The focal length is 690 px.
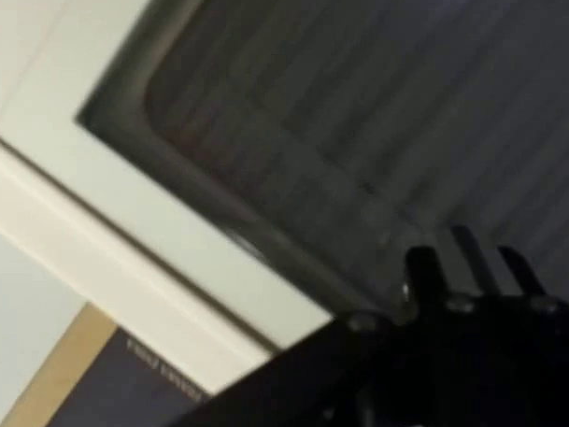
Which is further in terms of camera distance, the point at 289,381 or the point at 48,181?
the point at 48,181

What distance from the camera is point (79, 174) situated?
0.19 meters

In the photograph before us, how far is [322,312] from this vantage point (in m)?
0.18

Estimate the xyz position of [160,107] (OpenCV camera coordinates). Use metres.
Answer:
(-0.035, -0.030, 0.199)

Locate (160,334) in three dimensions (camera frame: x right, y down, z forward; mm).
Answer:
(-35, 34, 197)

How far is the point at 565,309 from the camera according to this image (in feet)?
0.41

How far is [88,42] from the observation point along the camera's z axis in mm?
174

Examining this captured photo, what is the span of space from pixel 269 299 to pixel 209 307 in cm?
1.7

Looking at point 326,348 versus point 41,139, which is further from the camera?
point 41,139

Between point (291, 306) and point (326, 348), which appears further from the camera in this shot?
point (291, 306)

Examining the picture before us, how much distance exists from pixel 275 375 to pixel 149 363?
159 mm

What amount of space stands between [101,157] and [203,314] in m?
0.05

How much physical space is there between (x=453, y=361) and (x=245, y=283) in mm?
92

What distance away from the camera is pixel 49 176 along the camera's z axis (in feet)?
0.63

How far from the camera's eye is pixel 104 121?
18.7cm

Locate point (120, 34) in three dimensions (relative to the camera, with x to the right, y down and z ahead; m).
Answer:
(-0.040, -0.044, 0.172)

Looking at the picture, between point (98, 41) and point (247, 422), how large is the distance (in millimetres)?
113

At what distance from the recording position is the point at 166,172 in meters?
0.19

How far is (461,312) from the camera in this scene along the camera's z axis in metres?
0.12

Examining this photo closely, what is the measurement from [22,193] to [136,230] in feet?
0.11

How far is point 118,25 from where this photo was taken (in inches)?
6.73
